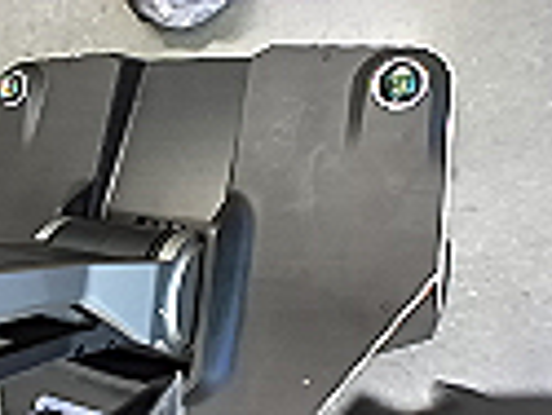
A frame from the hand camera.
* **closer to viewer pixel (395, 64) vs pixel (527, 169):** pixel (395, 64)
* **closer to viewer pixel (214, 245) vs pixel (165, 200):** pixel (214, 245)
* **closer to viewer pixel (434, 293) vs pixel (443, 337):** pixel (434, 293)
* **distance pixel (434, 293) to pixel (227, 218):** 0.217 m
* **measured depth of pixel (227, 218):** 0.420 m
